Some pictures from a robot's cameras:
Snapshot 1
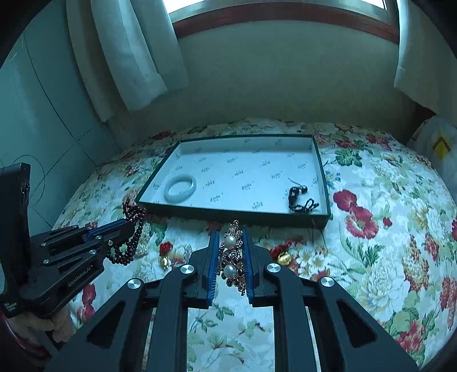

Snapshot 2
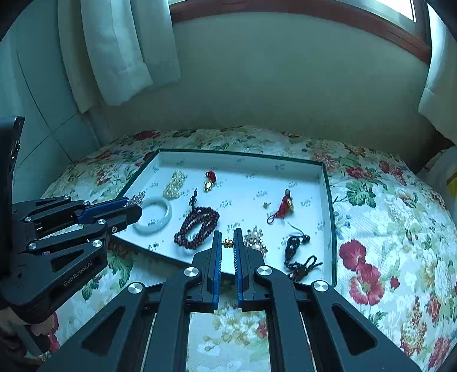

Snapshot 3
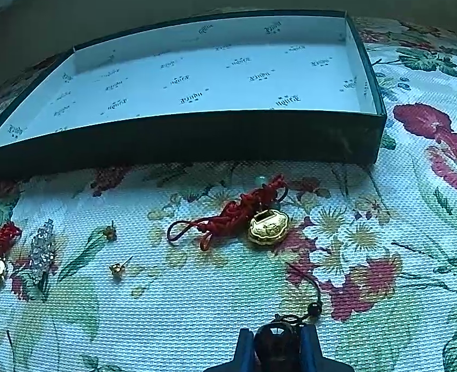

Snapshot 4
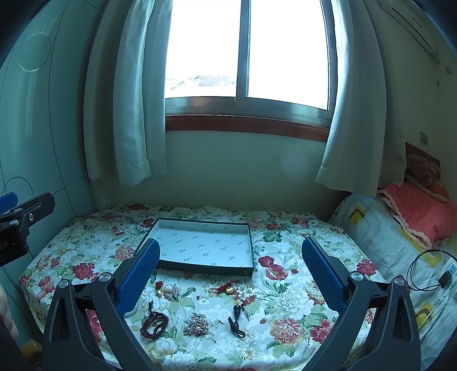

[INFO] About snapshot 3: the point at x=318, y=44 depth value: 31 cm
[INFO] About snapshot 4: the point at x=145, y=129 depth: 61 cm
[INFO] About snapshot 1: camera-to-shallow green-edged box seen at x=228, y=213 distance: 25 cm
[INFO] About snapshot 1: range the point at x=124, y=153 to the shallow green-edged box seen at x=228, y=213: 60 cm
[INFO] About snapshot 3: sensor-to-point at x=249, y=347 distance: 10 cm
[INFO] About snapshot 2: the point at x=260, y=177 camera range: 32 cm
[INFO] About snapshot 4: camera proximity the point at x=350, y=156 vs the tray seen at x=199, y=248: The tray seen at x=199, y=248
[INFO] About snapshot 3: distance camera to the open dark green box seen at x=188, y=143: 19 cm
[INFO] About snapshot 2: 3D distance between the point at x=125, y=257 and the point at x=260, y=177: 26 cm
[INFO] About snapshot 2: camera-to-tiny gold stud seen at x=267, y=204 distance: 27 cm
